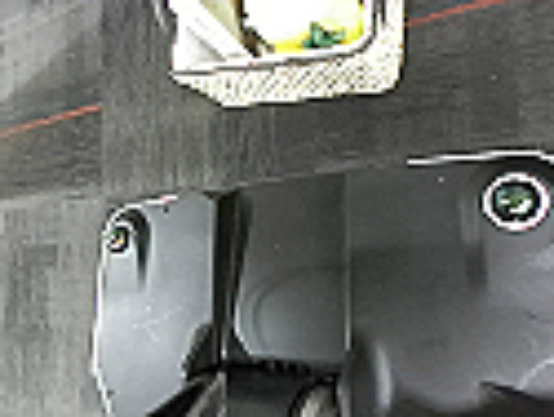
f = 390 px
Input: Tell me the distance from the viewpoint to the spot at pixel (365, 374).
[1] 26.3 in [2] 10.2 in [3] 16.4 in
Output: 3
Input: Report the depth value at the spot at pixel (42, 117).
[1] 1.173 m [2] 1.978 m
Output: 1
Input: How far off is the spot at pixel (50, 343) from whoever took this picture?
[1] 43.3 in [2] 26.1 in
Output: 1
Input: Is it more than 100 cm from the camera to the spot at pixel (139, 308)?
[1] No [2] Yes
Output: 1
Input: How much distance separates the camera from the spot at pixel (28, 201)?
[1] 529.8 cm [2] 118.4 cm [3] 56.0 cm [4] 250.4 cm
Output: 2
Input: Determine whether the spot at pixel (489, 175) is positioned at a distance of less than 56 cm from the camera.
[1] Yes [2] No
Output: 1
